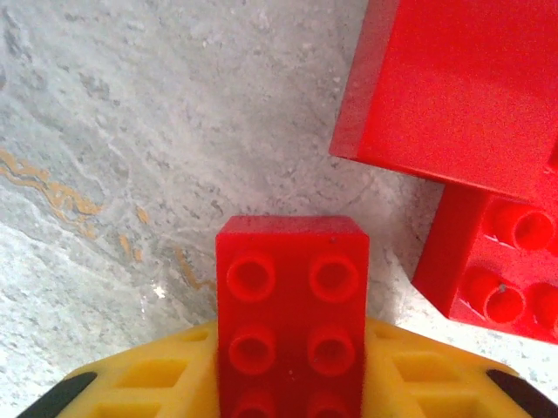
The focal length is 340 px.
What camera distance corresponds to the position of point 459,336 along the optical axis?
0.10m

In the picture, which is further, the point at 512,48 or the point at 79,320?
the point at 79,320

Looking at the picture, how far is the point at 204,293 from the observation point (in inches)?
3.61

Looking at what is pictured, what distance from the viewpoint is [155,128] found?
0.08 metres

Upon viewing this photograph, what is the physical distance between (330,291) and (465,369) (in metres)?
0.03

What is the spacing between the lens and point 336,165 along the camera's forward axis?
3.42 inches

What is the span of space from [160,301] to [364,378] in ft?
0.18

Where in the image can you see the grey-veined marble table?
(131, 131)

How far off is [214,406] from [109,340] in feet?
0.13

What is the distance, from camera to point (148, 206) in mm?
87

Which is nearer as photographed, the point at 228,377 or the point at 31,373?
the point at 228,377

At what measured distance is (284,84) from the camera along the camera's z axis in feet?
0.27

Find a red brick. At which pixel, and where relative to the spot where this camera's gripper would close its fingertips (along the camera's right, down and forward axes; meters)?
(292,322), offset (0.001, -0.011, -0.022)

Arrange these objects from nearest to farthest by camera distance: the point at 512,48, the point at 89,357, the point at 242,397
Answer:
the point at 512,48 < the point at 242,397 < the point at 89,357

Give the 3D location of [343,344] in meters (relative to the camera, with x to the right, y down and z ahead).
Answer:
(0.013, 0.028, 0.072)

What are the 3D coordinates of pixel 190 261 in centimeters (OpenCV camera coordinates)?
(-2.4, 1.4, 9.0)

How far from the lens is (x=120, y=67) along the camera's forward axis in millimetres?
81

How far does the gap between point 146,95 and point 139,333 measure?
63 millimetres

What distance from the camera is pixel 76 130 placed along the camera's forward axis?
0.274 ft
